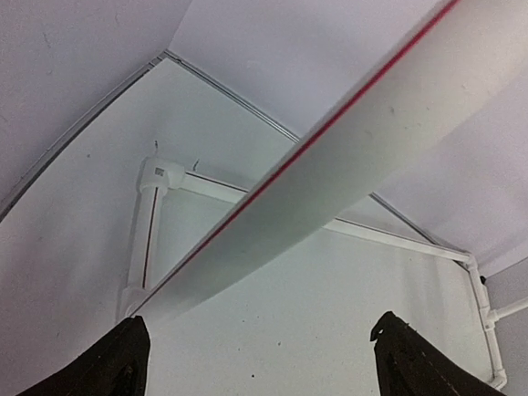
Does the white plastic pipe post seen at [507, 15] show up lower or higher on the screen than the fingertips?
higher
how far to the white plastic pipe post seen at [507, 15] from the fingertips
0.114 m
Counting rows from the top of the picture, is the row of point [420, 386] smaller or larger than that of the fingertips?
larger
